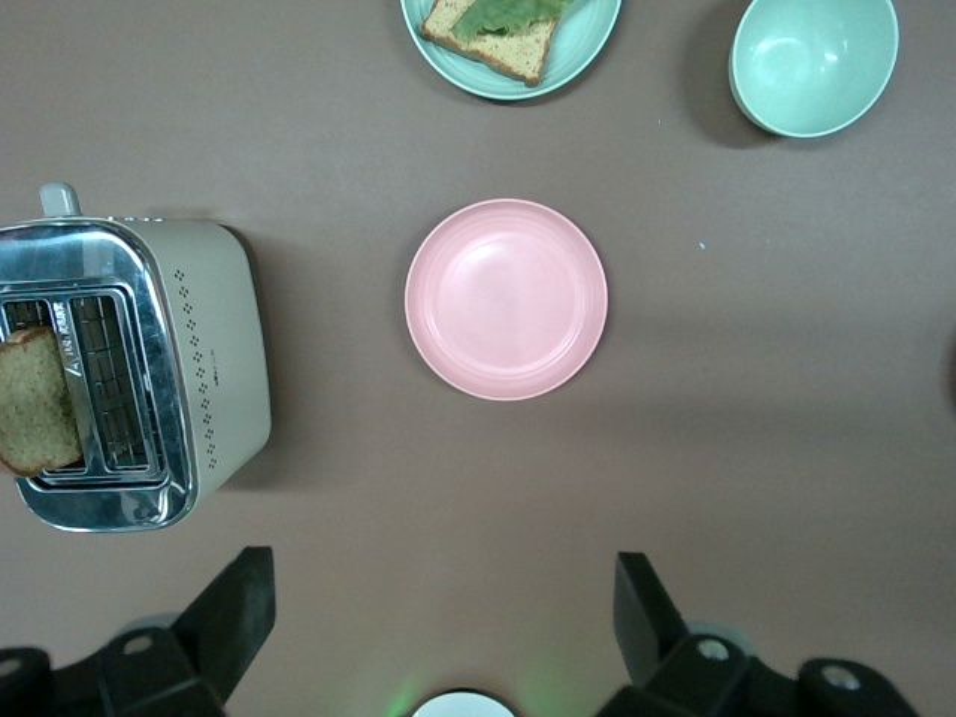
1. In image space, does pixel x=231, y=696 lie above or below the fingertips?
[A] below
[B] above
[A]
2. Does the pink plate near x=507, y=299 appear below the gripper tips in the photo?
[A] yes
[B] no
[B]
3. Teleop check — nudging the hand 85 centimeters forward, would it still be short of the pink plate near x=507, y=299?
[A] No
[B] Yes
[A]
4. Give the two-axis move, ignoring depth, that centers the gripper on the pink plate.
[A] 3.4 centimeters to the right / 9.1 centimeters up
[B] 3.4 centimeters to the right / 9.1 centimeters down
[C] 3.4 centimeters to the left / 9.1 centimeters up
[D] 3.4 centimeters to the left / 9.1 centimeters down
[A]
